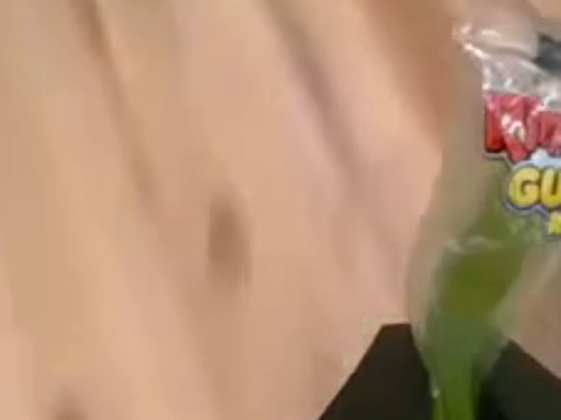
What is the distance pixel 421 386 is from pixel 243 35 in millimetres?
378

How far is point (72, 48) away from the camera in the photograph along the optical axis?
478mm

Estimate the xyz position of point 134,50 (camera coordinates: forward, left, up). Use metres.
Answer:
(0.463, 0.080, 0.089)

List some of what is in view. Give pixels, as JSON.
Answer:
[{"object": "candy", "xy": [525, 186]}]

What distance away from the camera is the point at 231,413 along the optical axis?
0.368m

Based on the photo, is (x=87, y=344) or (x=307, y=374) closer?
(x=307, y=374)

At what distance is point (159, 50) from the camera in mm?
458

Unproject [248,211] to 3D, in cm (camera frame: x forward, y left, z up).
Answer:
(40.3, 1.4, -0.1)

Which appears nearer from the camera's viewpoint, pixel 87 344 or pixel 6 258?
pixel 87 344

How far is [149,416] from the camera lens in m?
0.381

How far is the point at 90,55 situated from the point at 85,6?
0.035 m

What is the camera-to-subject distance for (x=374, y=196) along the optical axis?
0.383 m

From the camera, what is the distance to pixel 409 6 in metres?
0.415

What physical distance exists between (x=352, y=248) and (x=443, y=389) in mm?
291

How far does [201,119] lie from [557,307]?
20.8cm

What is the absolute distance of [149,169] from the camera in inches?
16.99

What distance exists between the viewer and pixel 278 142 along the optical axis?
0.411m
